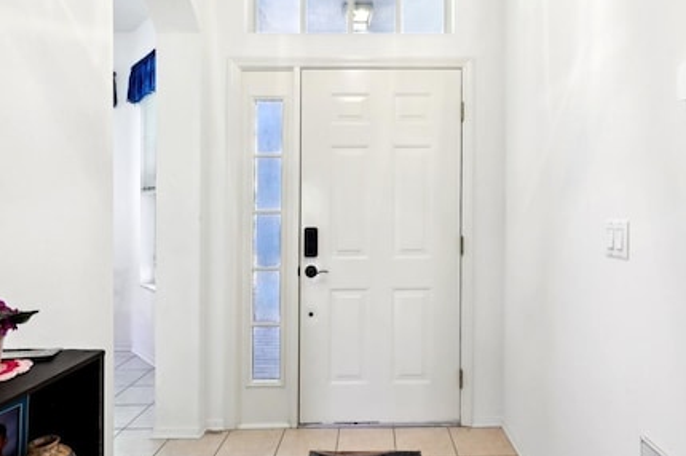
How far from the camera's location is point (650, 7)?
4.08 feet

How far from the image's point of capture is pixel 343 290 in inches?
109

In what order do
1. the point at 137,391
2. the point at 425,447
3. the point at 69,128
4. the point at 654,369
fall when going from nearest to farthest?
the point at 654,369 → the point at 69,128 → the point at 425,447 → the point at 137,391

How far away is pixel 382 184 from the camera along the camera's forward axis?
2750 millimetres

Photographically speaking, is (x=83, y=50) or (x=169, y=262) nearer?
(x=83, y=50)

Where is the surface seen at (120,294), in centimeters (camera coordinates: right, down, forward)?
(-200, 60, 434)

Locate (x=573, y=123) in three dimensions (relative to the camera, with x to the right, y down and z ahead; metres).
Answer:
(0.92, -0.41, 1.76)

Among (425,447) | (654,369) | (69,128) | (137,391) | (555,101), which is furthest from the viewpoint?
(137,391)

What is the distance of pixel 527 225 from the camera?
2.31 meters

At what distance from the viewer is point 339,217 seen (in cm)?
277

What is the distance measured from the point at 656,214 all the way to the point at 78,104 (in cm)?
186

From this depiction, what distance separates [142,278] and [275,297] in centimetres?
195

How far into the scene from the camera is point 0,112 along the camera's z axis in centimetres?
132

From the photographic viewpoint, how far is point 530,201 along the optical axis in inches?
89.4

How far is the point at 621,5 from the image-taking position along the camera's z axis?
140 cm

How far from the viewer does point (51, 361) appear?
3.83ft

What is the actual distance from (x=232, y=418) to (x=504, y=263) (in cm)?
184

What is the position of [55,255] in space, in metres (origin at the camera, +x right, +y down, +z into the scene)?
(-0.91, 0.09, 1.53)

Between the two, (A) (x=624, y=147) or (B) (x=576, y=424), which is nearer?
(A) (x=624, y=147)

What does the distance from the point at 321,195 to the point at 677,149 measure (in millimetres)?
1909

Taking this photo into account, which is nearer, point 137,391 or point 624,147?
point 624,147

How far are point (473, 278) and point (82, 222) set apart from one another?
79.0 inches

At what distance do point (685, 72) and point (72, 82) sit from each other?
1.82 meters
